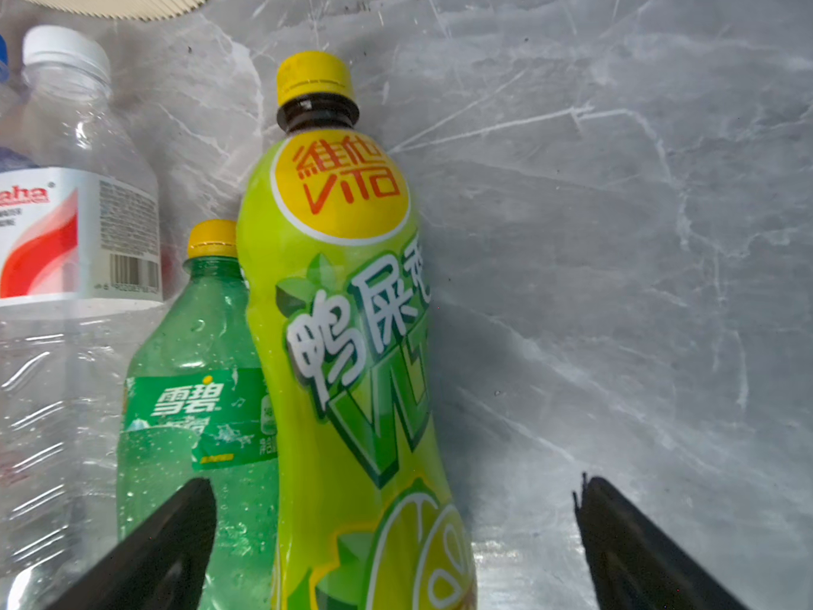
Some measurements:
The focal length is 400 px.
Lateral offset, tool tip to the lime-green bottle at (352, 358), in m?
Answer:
Left by 0.011 meters
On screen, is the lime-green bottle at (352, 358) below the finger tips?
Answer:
No
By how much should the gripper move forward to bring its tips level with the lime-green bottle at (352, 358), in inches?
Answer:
1.1 inches
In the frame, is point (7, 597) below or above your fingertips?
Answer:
Below
